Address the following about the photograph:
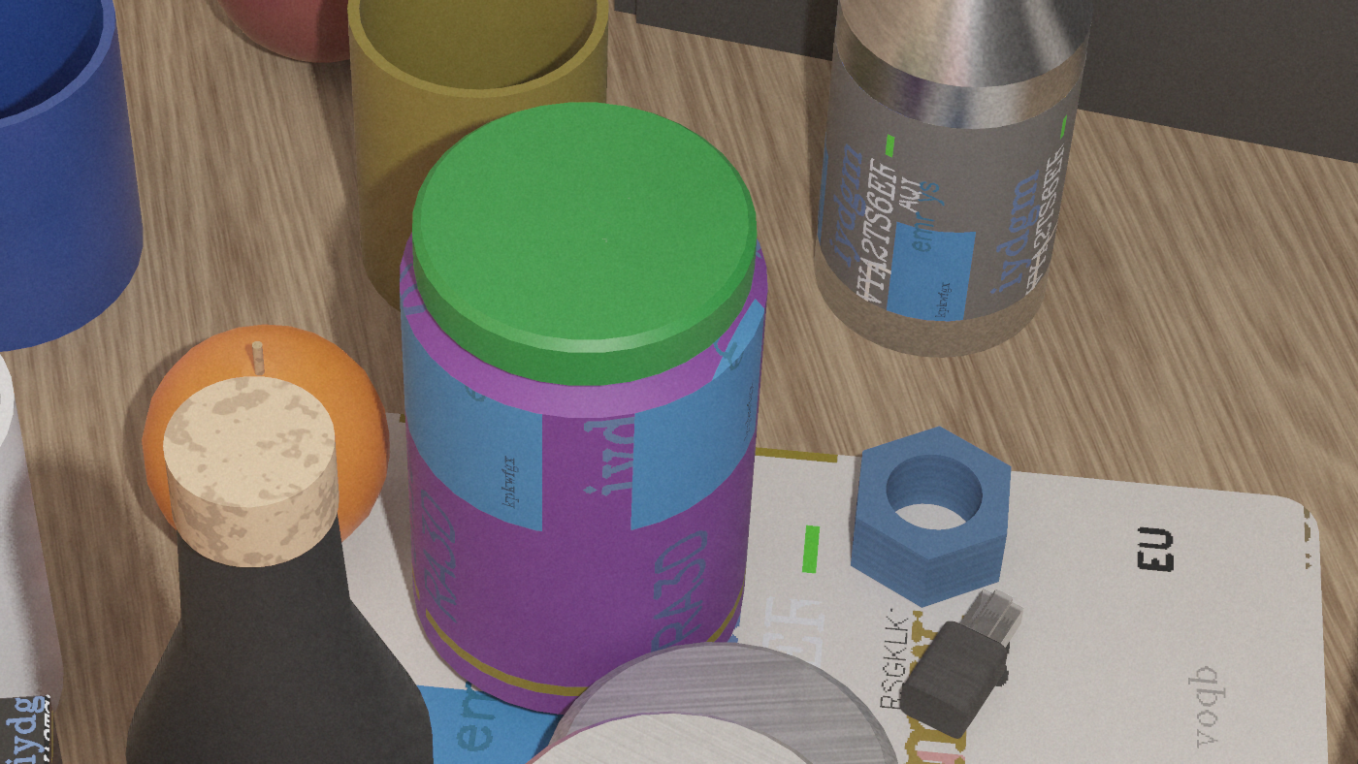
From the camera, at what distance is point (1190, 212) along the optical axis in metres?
0.95

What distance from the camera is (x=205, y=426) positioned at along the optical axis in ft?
1.94

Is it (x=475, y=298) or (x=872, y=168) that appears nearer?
(x=475, y=298)

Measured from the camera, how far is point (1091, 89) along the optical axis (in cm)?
97.4

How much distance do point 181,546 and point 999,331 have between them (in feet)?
1.19

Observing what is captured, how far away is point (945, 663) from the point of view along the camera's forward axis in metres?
0.83

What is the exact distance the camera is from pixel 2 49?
92.7cm

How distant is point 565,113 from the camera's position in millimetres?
775

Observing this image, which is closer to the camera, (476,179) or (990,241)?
(476,179)

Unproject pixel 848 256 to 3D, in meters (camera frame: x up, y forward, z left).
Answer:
(0.034, 0.904, -0.046)

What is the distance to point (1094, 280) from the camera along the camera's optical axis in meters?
0.94

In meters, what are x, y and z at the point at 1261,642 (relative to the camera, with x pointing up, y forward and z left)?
(-0.066, 0.856, -0.149)

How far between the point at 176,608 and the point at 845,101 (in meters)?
0.21

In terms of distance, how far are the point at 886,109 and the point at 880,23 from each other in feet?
0.08

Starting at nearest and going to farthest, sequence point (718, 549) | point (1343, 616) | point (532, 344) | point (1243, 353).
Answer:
point (532, 344), point (718, 549), point (1343, 616), point (1243, 353)

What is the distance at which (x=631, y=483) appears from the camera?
761mm

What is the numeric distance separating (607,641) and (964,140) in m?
0.16
